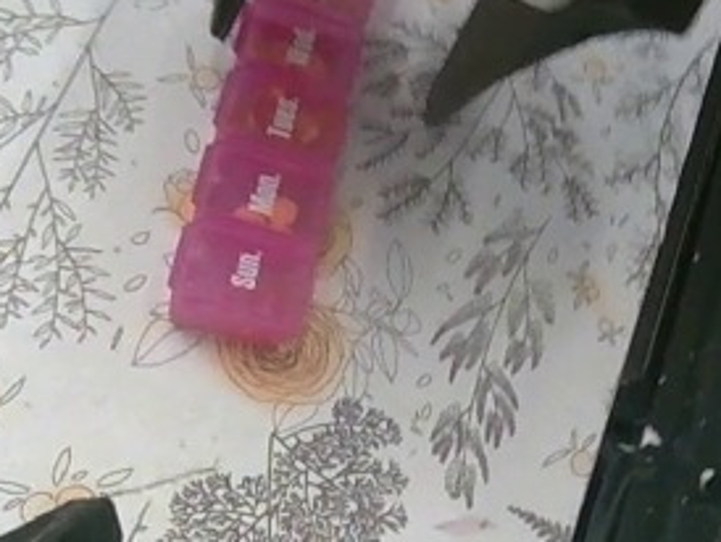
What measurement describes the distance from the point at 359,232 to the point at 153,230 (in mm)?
66

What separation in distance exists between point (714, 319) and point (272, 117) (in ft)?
0.565

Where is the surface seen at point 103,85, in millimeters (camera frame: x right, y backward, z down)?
(-82, -347, -58)

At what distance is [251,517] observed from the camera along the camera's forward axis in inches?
11.54

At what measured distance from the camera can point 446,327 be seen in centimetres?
33.7

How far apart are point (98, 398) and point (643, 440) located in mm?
176

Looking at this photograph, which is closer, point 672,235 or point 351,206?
point 351,206

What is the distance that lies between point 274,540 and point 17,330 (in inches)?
3.76

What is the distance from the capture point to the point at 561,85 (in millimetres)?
395

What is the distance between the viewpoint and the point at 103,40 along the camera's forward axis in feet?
1.166

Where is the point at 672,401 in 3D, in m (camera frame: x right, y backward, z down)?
(0.108, -0.348, 0.045)

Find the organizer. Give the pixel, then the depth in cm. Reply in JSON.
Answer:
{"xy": [280, 159], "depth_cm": 32.3}

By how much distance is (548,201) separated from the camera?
0.370 meters

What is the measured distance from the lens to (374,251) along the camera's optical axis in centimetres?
34.3

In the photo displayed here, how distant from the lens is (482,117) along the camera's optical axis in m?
0.379

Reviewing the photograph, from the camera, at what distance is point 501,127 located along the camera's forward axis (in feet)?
1.244

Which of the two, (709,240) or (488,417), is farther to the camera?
(709,240)
